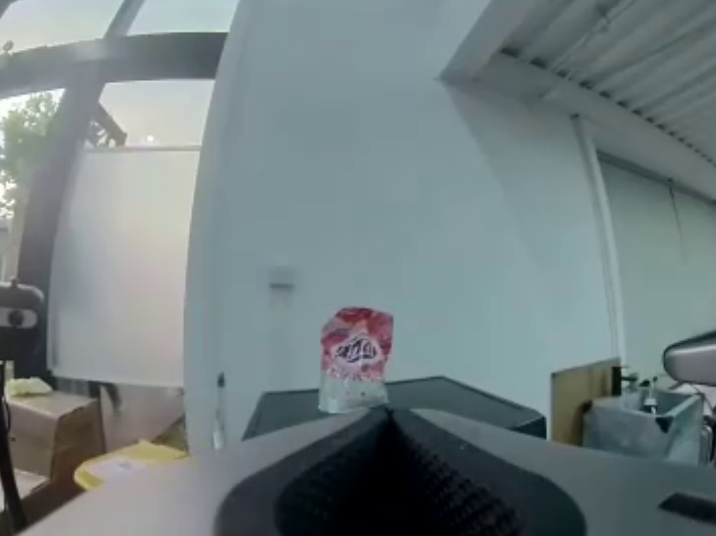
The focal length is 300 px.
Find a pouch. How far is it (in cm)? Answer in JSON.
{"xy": [355, 357], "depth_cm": 77.2}
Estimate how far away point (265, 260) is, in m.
1.22
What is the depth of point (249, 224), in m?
1.22
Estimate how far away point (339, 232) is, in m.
1.33
